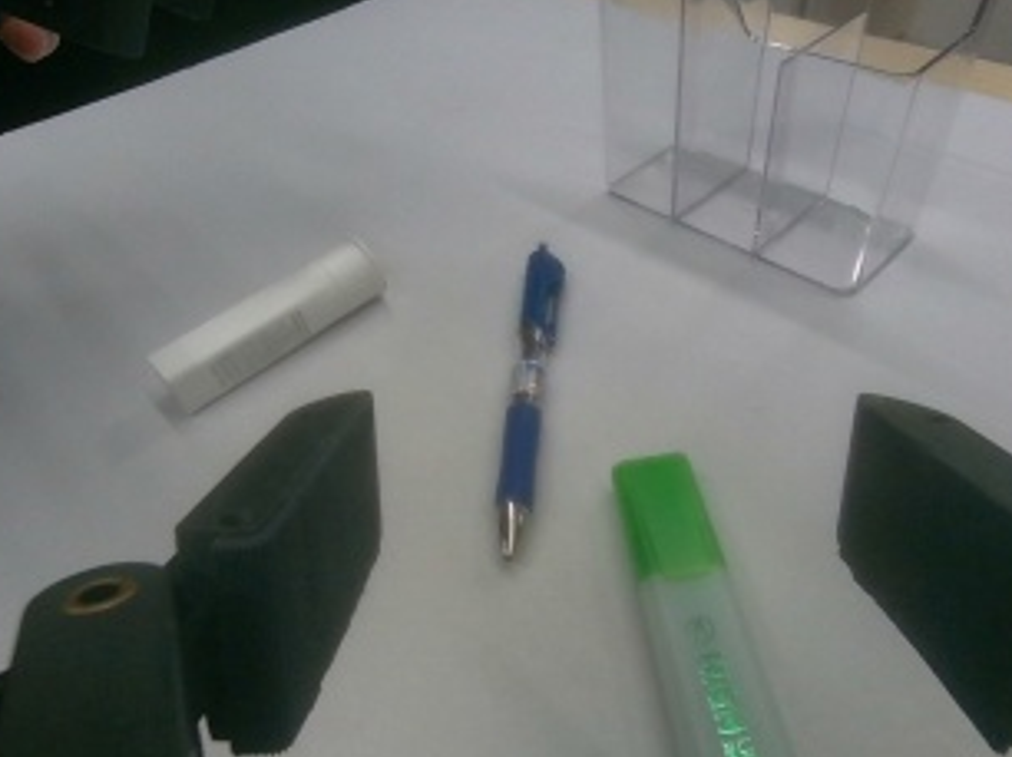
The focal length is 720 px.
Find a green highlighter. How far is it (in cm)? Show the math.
Position in the image: (706, 636)
Edge pixels: (648, 644), (738, 612)
Size in pixels = sqrt((738 - 648)**2 + (644 - 612)**2) = 96 px
True size ~ 2.4 cm
Depth = focal length * true size / size in pixels = 720 * 2.4 / 96 = 18.0 cm
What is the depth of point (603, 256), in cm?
30.5
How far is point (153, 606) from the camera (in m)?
0.061
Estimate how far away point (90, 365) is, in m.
0.282
